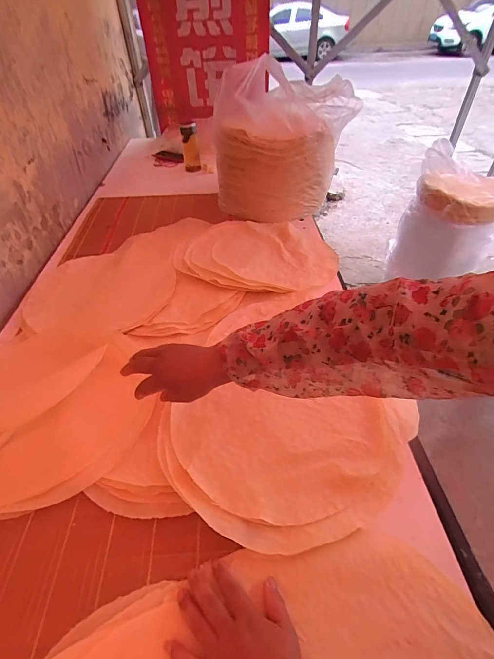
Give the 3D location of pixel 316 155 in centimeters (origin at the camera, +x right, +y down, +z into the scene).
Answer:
(21.9, -55.0, 106.1)

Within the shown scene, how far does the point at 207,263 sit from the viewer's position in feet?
2.923

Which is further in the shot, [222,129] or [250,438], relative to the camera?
[222,129]

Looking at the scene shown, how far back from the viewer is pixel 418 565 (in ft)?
1.413

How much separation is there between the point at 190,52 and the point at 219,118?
1.242m

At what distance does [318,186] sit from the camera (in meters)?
1.128

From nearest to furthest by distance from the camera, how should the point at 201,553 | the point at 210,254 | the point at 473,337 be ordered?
the point at 473,337 → the point at 201,553 → the point at 210,254

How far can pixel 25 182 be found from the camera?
96.2cm

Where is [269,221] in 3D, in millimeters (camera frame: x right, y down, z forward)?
(76, -374, 1158)

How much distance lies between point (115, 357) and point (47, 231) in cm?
64.6

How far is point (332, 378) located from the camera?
388 mm

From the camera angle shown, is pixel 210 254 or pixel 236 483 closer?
pixel 236 483

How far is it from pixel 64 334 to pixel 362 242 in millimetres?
2292

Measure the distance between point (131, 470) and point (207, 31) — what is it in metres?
2.440

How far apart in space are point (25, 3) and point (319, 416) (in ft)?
4.905

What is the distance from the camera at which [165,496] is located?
1.584ft

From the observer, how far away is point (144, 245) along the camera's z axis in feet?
3.393

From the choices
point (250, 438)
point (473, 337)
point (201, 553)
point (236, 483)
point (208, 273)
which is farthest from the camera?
point (208, 273)

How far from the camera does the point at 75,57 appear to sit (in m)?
1.377

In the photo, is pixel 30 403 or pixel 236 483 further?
pixel 30 403

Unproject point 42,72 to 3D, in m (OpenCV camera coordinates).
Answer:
(-0.680, -0.855, 1.117)

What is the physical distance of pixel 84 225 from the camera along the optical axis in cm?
112.2

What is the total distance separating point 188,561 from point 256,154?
102.9 centimetres
